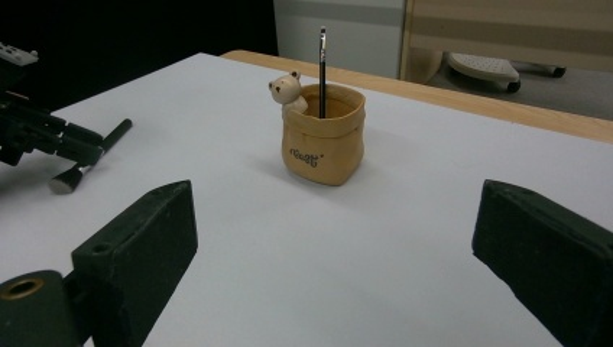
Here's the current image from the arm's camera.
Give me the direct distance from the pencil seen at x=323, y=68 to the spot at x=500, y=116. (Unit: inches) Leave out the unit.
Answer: 10.5
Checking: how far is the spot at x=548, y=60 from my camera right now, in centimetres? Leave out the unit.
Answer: 118.9
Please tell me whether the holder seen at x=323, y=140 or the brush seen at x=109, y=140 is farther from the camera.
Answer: brush
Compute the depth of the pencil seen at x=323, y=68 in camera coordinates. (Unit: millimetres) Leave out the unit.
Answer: 316
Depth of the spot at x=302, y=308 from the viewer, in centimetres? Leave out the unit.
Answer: 21.8
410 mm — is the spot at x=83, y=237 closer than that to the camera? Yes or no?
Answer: yes
